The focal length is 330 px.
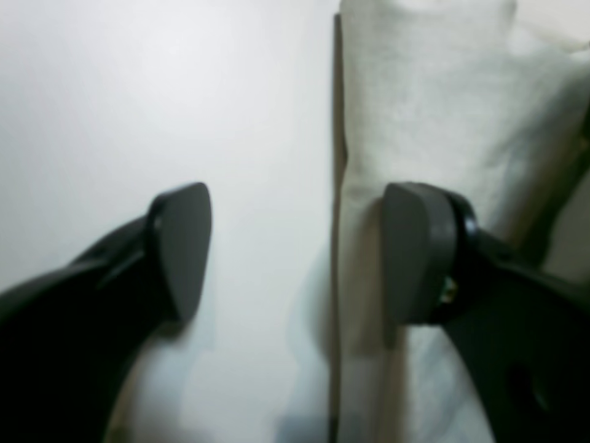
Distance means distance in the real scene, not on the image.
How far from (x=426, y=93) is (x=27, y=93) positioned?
0.431 ft

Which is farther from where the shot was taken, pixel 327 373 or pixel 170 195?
pixel 327 373

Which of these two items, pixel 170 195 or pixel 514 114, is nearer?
pixel 170 195

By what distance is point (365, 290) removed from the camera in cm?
11.5

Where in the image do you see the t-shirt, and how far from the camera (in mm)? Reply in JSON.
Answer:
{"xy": [453, 117], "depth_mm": 127}

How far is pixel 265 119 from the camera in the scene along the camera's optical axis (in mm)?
129

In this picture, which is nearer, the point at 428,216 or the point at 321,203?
the point at 428,216

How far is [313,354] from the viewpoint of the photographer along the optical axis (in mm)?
131

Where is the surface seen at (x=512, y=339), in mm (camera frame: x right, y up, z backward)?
(44, -24, -66)

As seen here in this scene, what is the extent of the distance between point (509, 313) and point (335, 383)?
86 millimetres

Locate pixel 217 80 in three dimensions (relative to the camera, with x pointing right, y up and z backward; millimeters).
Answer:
(-28, 51, -122)

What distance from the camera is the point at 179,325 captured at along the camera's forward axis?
0.116m

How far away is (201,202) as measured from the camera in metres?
0.104

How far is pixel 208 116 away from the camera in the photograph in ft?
0.398

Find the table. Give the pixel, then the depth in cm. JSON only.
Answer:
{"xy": [55, 111], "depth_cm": 10.4}

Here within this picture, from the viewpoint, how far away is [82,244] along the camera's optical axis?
106 mm

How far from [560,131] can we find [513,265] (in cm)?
10.4

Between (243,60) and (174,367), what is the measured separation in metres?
0.113

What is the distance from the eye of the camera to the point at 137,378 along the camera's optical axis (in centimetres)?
11.1
